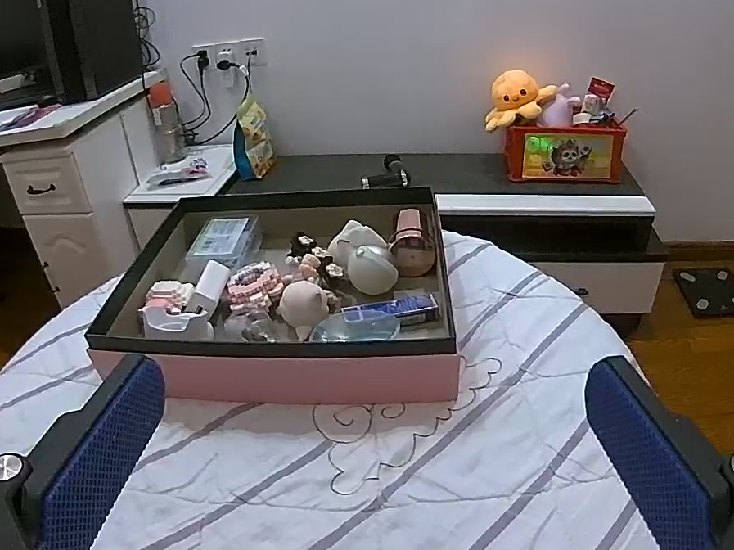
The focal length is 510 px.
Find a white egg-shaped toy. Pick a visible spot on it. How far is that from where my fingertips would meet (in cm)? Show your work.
Where the fingertips would meet: at (375, 356), depth ~ 12.9 cm
White egg-shaped toy: at (370, 266), depth ~ 42.6 cm
Forward = object depth - fingertip depth = 42.6 - 12.9 = 29.7 cm
Right of the fingertips ~ -0.2 cm
Down from the fingertips ~ 0.5 cm
Straight-line distance = sqrt(forward**2 + right**2 + down**2) = sqrt(29.7**2 + (-0.2)**2 + 0.5**2) = 29.7 cm
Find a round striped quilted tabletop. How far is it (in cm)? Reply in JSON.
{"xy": [349, 541], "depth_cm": 24.7}
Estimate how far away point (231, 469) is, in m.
0.296
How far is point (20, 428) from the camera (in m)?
0.309
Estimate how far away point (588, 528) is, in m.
0.233
